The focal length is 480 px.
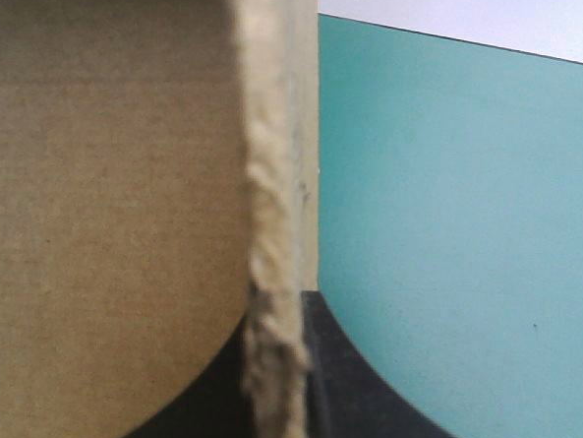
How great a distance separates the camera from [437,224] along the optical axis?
0.362 m

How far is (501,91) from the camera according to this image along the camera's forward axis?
39.3cm

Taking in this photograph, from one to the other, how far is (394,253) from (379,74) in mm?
162

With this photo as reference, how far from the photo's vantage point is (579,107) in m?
0.377

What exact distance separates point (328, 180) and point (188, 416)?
1.084 ft

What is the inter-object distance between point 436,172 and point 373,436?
0.334 m

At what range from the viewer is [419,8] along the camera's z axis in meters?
0.437

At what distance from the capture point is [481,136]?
0.382 m

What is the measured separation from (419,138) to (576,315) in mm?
165

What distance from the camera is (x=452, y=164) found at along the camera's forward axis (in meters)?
0.378

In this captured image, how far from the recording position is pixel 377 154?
39.2 centimetres

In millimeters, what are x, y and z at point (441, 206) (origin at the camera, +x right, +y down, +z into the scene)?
(112, -10, 367)

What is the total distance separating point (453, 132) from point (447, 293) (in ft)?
0.426

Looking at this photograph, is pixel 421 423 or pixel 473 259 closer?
pixel 421 423

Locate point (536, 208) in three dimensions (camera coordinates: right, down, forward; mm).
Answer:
(175, -8, 355)

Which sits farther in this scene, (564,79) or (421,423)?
(564,79)

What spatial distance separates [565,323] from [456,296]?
6.8 cm

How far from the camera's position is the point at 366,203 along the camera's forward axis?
14.89 inches

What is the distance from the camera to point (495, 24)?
1.367ft

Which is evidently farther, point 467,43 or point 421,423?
point 467,43

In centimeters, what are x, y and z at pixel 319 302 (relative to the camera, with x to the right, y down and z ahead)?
(0.6, 1.9, 11.3)
